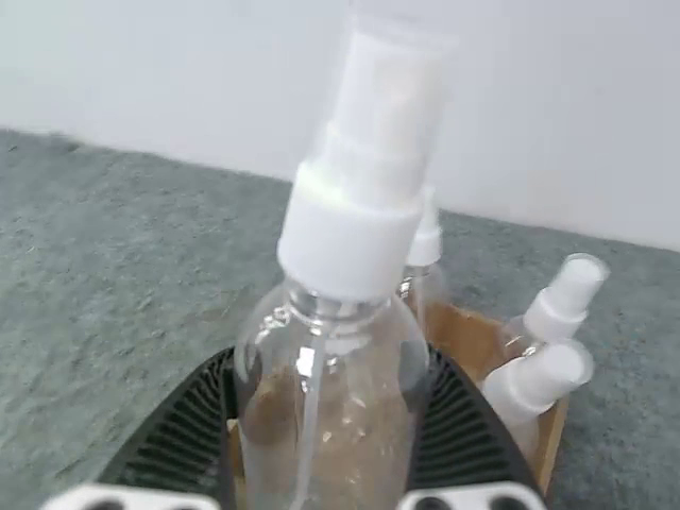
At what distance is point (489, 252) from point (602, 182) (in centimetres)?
11.5

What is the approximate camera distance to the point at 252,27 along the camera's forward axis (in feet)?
1.329

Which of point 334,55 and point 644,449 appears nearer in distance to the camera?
point 644,449

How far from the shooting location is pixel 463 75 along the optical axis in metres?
0.390

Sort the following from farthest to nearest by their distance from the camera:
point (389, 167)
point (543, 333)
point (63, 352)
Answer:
point (63, 352), point (543, 333), point (389, 167)

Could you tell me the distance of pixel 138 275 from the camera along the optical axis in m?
0.392

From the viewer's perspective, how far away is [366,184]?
7.4 cm

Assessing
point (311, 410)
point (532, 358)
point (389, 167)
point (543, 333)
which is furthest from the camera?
point (543, 333)

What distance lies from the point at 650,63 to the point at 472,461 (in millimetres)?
380

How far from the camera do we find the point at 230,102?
0.458 metres

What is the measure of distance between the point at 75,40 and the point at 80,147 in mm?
115

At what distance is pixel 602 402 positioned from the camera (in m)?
0.324

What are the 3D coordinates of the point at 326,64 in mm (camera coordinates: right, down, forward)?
(-20, -164, 411)

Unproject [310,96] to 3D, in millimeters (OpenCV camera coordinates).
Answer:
(-36, -145, 434)

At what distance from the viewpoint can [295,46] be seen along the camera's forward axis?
0.407m

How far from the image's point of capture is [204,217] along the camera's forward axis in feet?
1.470

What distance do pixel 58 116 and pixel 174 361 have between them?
0.351m

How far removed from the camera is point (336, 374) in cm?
9.5

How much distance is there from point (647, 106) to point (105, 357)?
1.459 feet

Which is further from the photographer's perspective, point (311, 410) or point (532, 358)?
point (532, 358)

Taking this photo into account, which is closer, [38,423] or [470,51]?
[38,423]

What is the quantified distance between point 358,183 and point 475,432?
52 mm

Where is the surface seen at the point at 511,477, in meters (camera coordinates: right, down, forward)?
(0.025, 0.035, 0.076)
